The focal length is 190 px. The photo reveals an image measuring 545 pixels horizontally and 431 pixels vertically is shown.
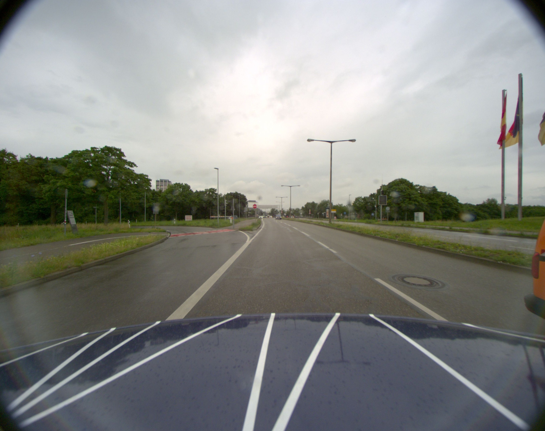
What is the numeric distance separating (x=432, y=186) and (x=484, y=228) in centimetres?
7091

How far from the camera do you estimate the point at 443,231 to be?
3.35 m

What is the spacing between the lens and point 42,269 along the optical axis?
5.27m

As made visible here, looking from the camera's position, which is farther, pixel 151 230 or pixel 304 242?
pixel 151 230

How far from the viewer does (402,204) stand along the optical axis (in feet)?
160

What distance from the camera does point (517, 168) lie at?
2481cm

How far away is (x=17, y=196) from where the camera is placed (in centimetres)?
2633

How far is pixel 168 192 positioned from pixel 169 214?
44.0 ft

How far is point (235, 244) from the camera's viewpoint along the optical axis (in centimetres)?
1091

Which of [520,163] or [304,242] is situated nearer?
[304,242]

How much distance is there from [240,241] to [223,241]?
1.32m

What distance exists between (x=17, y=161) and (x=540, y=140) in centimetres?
7836

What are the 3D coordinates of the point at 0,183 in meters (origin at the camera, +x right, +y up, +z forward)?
(-38.04, 4.75, 26.65)

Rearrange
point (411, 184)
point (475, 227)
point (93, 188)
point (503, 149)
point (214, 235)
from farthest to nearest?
point (411, 184), point (503, 149), point (93, 188), point (214, 235), point (475, 227)

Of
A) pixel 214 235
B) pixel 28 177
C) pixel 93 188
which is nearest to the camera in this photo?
pixel 214 235

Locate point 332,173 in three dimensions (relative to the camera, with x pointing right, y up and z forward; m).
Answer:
(6.81, 5.16, 22.20)

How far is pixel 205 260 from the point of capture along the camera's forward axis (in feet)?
23.8

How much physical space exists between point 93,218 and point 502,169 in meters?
89.1

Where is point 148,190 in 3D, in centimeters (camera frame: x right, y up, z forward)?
(-1768, 383, 2697)

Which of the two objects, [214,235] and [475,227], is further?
[214,235]

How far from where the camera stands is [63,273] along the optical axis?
5465 mm

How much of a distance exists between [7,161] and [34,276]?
155ft

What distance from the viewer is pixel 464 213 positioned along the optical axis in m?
3.11
